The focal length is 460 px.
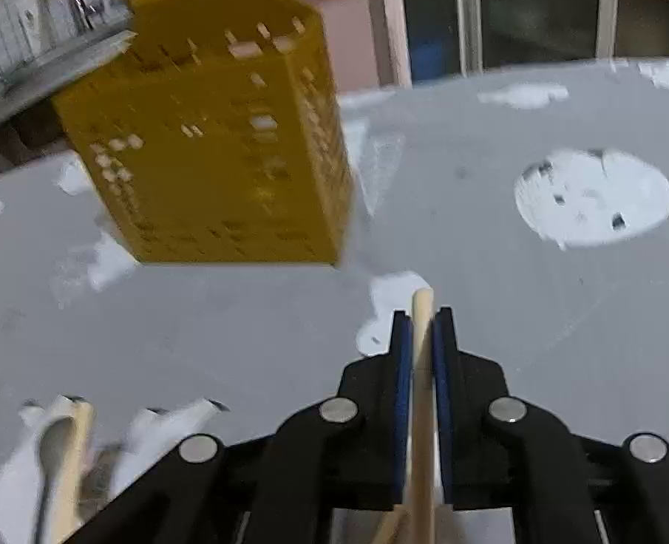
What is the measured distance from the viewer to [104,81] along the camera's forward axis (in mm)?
251

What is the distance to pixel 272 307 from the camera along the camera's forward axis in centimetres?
25.3

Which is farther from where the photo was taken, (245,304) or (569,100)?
(569,100)

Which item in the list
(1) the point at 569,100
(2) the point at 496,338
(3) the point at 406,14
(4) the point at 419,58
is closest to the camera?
(2) the point at 496,338

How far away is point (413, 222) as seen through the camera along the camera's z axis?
0.893 feet

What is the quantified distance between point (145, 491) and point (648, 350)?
212mm

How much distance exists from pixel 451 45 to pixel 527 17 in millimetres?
301

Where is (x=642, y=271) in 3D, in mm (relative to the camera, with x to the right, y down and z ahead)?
(166, 5, 208)

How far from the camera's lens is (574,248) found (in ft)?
0.755

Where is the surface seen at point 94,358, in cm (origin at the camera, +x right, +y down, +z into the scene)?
(-14.9, 5.7, 25.1)

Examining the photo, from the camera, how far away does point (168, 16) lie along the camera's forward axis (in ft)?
0.793

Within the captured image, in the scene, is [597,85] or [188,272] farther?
[597,85]

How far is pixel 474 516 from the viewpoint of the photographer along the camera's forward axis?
6.13 inches

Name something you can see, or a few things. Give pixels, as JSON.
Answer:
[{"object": "spoon", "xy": [49, 465]}]

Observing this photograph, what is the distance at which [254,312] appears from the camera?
253 mm

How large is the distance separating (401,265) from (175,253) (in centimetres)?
14.8

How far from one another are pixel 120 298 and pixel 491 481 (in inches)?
10.82

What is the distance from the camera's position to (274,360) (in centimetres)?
22.9
